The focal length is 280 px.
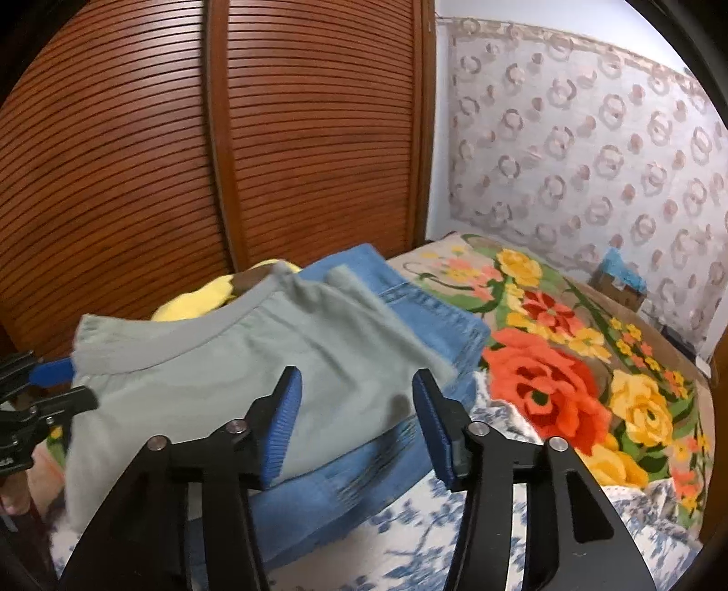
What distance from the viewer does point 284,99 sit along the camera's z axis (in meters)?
0.522

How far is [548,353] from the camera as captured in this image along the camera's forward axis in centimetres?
62.0

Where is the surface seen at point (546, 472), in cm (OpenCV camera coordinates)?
(5.3, 4.8, 5.4)

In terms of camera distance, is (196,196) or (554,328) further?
(554,328)

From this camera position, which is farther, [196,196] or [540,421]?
[196,196]

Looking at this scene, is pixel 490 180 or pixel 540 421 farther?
pixel 490 180

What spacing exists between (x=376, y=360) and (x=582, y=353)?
2.591 feet

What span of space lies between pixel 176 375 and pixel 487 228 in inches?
78.71

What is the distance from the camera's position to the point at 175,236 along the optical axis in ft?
1.774

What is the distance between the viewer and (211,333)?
0.555 feet

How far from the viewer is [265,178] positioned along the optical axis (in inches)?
23.69

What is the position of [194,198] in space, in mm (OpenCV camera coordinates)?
(-373, -234, 536)

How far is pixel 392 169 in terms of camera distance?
88.3 centimetres

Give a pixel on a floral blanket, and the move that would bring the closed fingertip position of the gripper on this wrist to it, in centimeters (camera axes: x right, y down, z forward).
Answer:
(569,364), offset (57.2, 13.5, 45.1)

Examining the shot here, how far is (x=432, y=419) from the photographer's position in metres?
0.087

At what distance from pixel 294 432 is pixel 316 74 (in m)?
0.763

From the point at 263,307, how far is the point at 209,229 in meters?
0.533

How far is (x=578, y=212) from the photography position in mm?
1218
